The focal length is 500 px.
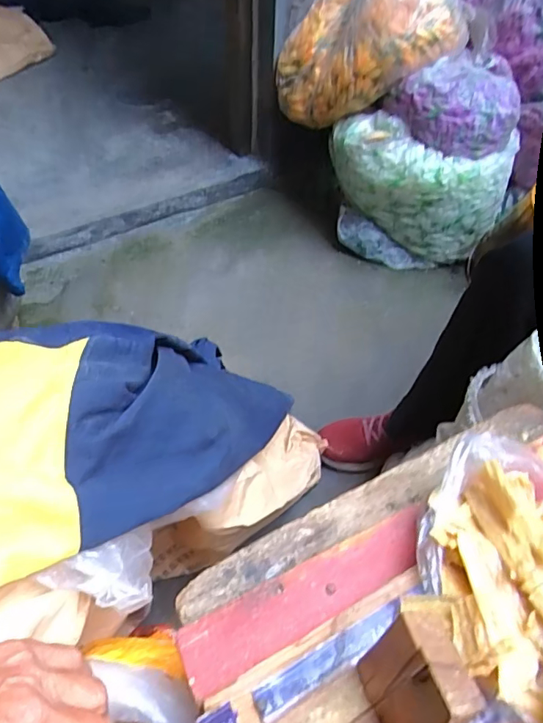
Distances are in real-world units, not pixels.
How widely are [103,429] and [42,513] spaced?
0.08 metres

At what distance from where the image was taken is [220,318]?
1094 millimetres

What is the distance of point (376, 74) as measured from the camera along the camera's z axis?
3.456 ft

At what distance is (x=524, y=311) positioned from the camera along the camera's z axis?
25.07 inches

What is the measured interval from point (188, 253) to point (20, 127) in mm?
705

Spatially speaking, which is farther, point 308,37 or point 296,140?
point 296,140

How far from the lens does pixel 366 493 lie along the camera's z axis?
373mm

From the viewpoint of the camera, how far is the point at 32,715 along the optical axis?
24.0cm

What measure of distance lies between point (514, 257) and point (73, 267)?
0.94 metres

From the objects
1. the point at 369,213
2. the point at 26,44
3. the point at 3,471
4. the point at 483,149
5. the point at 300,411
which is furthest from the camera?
the point at 26,44

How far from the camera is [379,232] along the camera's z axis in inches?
48.20

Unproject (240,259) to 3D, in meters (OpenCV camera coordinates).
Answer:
(-0.076, -0.250, 1.221)

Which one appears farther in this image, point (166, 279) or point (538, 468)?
point (166, 279)

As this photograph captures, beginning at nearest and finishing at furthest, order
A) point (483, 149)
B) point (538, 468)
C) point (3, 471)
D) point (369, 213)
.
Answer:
point (538, 468) < point (3, 471) < point (483, 149) < point (369, 213)

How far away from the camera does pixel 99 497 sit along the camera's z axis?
40.5 centimetres

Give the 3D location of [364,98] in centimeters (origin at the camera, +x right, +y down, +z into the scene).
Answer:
(20.7, -58.6, 111.2)

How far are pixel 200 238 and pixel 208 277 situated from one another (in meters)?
0.15

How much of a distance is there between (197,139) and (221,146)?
69 millimetres

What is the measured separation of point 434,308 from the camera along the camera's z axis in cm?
108.0

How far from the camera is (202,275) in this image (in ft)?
3.84

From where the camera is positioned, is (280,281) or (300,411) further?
(280,281)

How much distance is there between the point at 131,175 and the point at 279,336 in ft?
2.04

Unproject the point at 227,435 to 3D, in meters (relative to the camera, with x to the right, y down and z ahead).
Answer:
(-0.050, 0.084, 0.567)
